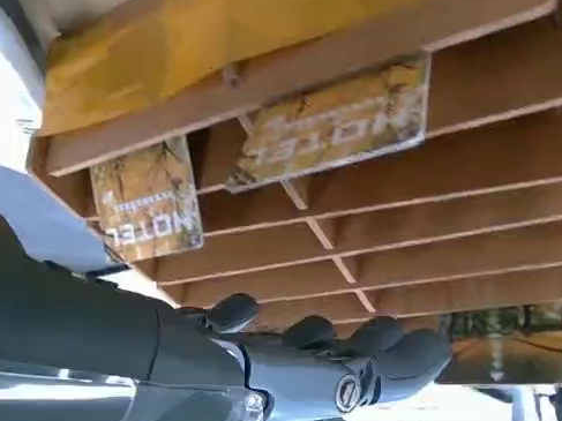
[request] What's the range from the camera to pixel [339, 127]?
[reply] 12.8 cm
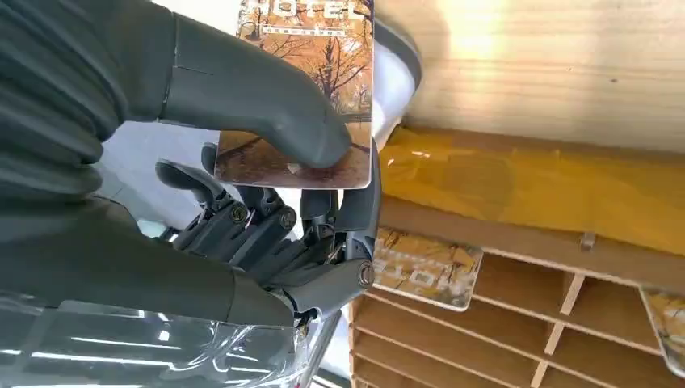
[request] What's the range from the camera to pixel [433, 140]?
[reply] 19.3 cm
